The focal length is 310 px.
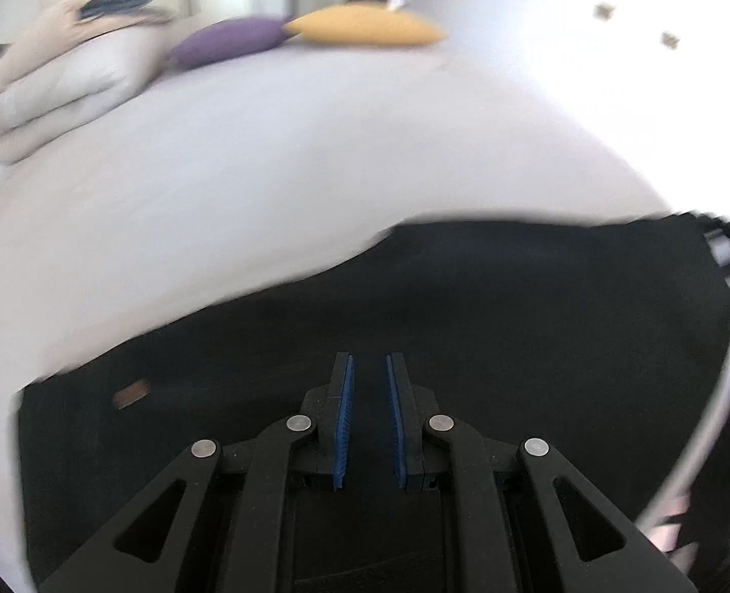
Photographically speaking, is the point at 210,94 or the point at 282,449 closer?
the point at 282,449

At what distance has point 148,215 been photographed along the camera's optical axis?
0.29 metres

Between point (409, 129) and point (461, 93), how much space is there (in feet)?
0.83

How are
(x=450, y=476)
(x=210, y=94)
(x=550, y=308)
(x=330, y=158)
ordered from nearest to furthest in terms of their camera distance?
1. (x=450, y=476)
2. (x=550, y=308)
3. (x=330, y=158)
4. (x=210, y=94)

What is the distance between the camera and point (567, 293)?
0.23 meters

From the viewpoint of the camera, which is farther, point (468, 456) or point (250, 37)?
point (250, 37)

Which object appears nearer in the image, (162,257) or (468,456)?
(468,456)

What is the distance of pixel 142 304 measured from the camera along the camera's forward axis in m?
0.23

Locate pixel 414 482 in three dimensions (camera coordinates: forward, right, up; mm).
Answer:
(66, 12, -46)

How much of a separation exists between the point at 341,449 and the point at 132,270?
0.29 m

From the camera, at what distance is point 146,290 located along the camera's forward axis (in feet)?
0.78

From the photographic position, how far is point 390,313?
0.22 metres

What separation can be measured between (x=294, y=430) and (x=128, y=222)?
1.169 ft

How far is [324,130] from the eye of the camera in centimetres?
39.3

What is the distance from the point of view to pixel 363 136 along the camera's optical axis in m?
0.39

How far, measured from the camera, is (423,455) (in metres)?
0.07

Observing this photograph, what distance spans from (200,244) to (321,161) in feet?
0.57

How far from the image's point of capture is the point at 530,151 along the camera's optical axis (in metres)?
0.40

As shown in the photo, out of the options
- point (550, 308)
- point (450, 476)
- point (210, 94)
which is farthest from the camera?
point (210, 94)

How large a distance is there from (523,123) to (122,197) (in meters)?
0.68

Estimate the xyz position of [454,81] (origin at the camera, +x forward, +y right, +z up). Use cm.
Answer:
(57.4, 20.2, 49.5)

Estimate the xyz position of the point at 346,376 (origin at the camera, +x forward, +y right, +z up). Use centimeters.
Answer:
(10.8, -0.7, -2.8)
